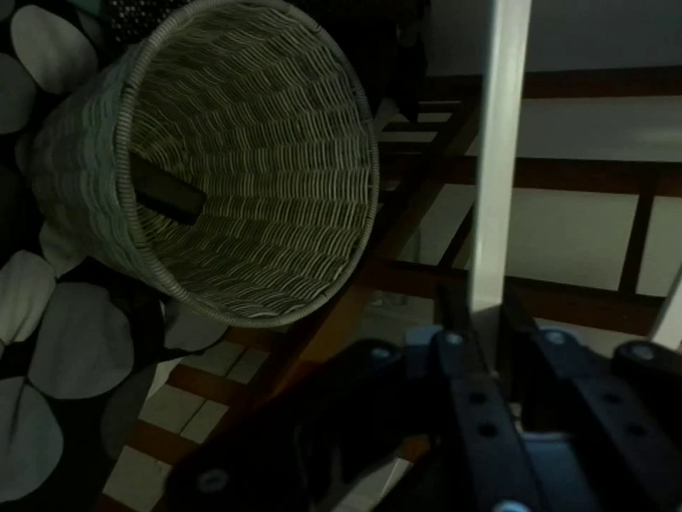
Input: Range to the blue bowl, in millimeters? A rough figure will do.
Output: I can't tell, because I don't see any blue bowl.
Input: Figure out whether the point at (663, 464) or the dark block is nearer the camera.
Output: Measured from the camera, the closer of the dark block and the point at (663, 464) is the point at (663, 464).
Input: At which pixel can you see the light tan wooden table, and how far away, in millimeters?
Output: I can't answer that: there isn't a light tan wooden table in the photo.
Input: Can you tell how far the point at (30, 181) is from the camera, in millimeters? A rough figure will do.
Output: The point at (30, 181) has a depth from the camera of 553 mm.
